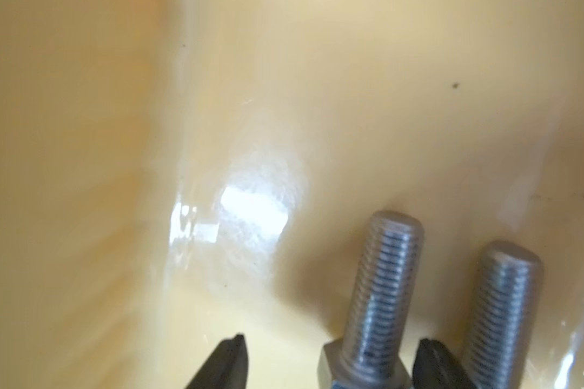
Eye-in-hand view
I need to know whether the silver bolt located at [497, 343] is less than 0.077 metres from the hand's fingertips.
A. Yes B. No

A

